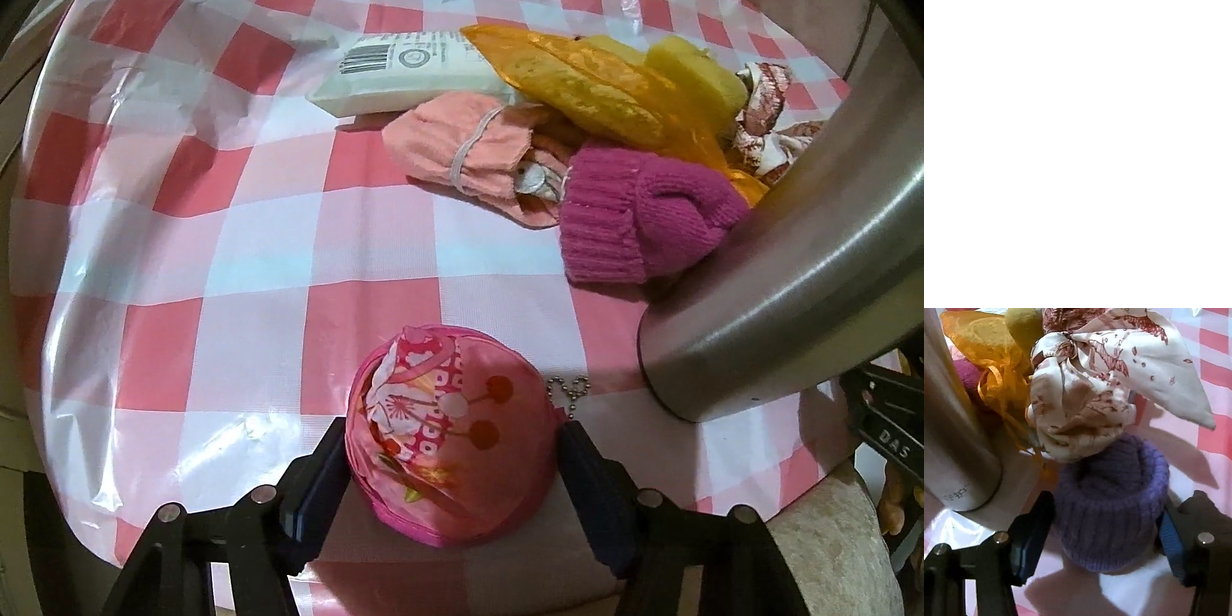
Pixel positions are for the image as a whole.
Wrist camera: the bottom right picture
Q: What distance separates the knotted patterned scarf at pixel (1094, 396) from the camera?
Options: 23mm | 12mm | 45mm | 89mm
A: 89mm
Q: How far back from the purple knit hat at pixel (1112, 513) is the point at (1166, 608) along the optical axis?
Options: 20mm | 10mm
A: 20mm
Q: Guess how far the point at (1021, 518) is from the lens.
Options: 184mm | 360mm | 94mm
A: 94mm
